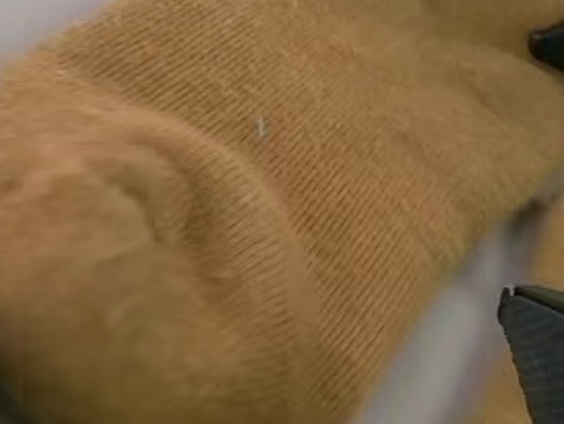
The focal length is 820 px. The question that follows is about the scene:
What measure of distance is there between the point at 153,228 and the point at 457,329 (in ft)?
0.232

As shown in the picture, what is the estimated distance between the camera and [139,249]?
9.4 cm

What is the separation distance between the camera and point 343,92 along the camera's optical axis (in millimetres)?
158

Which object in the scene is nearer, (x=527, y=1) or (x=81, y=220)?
(x=81, y=220)

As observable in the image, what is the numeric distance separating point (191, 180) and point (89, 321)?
25mm

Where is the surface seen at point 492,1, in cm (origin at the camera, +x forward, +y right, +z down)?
(19.8, 4.7, -4.8)

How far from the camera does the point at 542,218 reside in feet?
0.623

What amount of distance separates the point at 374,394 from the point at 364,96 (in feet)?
0.200

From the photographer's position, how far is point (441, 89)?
0.180 m

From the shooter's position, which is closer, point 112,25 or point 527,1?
point 112,25

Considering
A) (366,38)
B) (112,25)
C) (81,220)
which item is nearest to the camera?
(81,220)

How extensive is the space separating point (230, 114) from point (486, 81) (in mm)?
80

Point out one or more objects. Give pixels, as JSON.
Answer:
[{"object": "mustard yellow sock", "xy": [261, 162]}]

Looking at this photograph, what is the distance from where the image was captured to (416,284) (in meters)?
0.142

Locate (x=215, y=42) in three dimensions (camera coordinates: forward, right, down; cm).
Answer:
(14.4, -1.2, -3.0)

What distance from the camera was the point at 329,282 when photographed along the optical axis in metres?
0.126

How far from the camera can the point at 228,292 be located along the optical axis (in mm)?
102

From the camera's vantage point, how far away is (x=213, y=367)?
0.096 meters
